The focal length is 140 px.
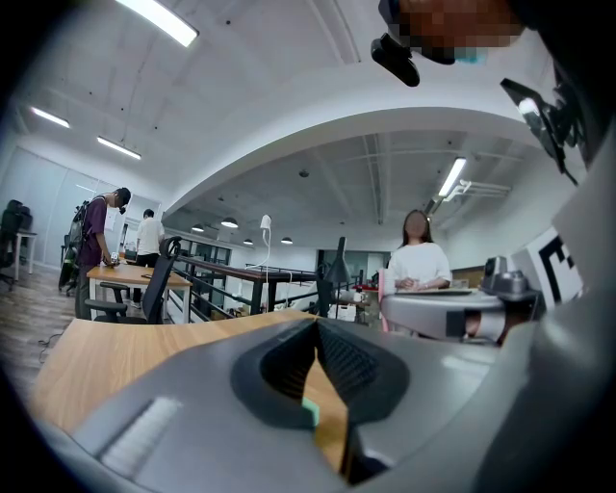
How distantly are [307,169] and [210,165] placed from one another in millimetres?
2006

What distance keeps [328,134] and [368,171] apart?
2416 mm

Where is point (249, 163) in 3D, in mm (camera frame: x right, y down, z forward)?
(-667, -906, 1399)

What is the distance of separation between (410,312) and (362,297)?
1.724 metres

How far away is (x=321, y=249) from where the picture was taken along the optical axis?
5.249 metres

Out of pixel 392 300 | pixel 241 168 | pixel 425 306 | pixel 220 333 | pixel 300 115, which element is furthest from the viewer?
pixel 241 168

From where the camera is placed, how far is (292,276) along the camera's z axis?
49.85 inches

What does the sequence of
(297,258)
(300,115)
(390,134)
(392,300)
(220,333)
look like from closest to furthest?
(392,300)
(220,333)
(300,115)
(390,134)
(297,258)

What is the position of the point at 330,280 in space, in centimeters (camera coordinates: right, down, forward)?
(9.4, 16.5, 67.1)

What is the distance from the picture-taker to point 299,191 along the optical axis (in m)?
3.907

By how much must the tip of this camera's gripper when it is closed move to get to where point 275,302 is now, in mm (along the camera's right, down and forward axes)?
(-278, 389, 954)

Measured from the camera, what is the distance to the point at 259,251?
539.1 cm

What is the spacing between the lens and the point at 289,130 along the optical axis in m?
1.080

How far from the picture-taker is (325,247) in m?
5.176

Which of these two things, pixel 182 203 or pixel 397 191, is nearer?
pixel 182 203

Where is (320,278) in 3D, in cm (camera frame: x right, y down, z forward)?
(9.9, 31.6, 136.4)

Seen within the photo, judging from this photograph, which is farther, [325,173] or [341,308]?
[325,173]

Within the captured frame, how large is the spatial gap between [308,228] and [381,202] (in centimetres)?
271.4

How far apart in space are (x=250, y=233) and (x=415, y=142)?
227.60 inches

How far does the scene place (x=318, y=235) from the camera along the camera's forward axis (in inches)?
209.83

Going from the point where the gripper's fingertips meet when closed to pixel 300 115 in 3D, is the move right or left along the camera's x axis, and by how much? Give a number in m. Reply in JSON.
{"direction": "left", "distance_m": 0.104}

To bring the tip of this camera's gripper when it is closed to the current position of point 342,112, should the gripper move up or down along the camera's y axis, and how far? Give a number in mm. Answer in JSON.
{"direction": "up", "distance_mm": 1085}

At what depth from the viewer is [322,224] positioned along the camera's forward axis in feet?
17.746

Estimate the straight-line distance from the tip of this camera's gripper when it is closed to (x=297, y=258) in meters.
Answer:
5.134

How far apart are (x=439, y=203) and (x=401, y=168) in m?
1.234

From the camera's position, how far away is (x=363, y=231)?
5.173 metres

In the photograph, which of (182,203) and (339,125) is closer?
(339,125)
